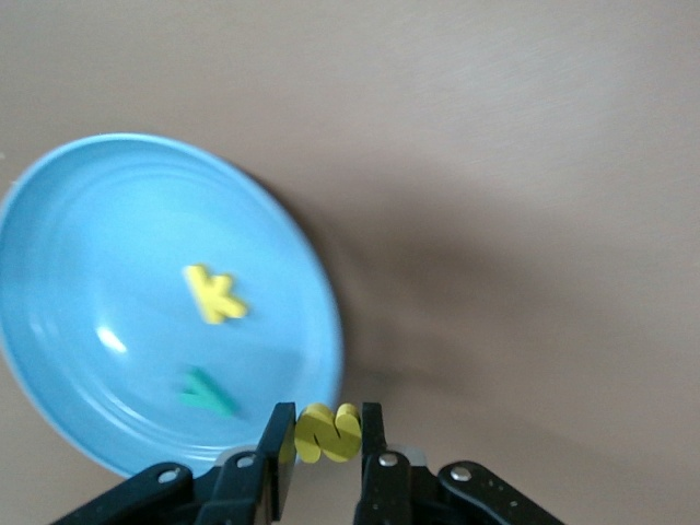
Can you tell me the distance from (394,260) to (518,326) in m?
0.068

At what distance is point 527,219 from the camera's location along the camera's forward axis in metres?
0.190

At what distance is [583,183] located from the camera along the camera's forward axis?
0.181m

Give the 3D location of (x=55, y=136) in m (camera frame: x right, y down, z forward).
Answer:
(-0.162, -0.071, 0.228)

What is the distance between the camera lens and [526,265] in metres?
0.195

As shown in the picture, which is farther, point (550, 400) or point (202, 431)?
point (202, 431)

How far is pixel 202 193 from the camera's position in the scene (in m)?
0.208

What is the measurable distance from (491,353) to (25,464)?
0.334 m

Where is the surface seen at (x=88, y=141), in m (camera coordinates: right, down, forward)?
(-0.123, -0.058, 0.195)

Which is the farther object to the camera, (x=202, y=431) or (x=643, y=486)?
(x=202, y=431)

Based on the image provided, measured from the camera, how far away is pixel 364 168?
7.82 inches

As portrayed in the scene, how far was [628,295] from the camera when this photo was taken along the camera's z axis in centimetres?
18.9

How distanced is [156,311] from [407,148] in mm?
161

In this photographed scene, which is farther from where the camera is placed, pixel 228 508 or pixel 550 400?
pixel 550 400

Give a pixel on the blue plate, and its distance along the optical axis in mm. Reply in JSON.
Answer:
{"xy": [100, 230], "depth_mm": 227}

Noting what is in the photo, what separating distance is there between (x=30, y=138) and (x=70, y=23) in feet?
0.218

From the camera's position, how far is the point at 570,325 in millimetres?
198

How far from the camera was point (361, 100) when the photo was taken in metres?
0.191
